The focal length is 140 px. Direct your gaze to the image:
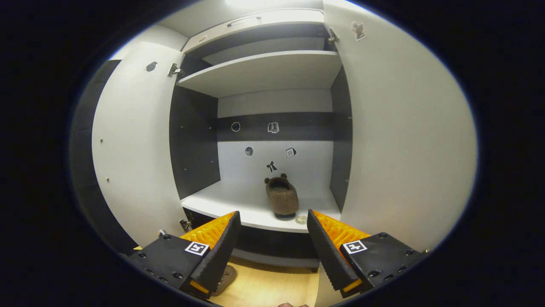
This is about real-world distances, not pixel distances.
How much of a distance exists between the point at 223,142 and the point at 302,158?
1.170 feet

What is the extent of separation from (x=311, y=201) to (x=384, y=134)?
31.4 centimetres

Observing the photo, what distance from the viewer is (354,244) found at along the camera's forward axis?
60 mm

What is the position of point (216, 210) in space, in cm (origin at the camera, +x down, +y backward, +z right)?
(17.3, -33.0, -16.0)

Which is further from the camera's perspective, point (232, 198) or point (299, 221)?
point (232, 198)

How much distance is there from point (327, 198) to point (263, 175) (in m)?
0.28

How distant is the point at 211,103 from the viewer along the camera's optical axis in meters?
0.51

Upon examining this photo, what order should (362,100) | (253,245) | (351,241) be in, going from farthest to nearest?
(253,245) → (362,100) → (351,241)

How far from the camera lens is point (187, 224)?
13.46 inches

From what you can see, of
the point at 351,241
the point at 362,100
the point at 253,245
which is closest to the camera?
the point at 351,241

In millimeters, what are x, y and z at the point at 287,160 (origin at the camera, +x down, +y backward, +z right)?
(17, -533, 56)

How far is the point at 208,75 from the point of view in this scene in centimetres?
29.8

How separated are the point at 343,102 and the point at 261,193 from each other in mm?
425

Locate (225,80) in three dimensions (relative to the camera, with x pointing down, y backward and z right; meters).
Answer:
(-0.284, -0.359, -0.155)

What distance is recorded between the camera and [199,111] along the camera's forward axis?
444 mm

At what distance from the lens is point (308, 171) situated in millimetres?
518

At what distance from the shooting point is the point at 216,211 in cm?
32.8

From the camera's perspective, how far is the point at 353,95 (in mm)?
225

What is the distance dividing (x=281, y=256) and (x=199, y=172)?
450 millimetres

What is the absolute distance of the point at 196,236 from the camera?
0.08m

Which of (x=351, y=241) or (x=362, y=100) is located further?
(x=362, y=100)

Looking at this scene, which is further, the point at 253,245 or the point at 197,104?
the point at 197,104

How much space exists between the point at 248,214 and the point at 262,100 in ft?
1.56
